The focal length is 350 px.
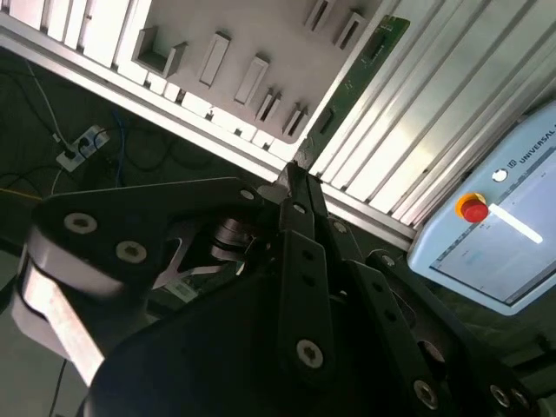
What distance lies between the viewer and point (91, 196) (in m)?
0.082

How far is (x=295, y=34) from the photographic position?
1.195 feet

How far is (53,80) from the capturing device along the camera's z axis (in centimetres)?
120.8

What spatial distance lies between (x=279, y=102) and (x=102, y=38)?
209mm

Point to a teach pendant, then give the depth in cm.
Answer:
[495, 234], 46.2 cm

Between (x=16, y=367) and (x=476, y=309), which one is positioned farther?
(x=476, y=309)

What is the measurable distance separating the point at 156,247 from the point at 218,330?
0.078 feet

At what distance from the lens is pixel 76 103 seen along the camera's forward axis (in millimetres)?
1249

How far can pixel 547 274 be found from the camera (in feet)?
1.639

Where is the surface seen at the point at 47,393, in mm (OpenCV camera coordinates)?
(-904, 742, 1341)

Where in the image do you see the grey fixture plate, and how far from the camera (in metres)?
(252,26), 0.361 metres

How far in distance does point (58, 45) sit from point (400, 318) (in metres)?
0.455

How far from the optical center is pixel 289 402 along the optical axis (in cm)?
6.2

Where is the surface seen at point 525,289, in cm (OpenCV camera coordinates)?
(37.5, 12.7, 51.4)

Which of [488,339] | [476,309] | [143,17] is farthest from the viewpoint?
[488,339]

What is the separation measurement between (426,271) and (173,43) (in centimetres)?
44.7

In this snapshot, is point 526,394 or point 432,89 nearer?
point 526,394

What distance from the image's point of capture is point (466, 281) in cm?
50.9

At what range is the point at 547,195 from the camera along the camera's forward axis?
42.9 cm
